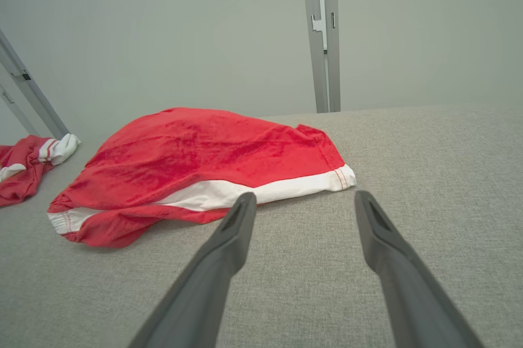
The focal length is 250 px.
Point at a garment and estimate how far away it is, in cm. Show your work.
Position in the image: (192, 156)
Opposite edges: (52, 202), (322, 132)
Apparent size = sqrt((322 - 52)^2 + (202 - 132)^2) = 279 px
Actual size: about 29.6 cm
Depth = focal length * actual size / apparent size = 250 * 29.6 / 279 = 26.5 cm
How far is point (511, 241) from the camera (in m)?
0.196
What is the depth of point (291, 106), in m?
0.774
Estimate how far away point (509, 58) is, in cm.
61.1
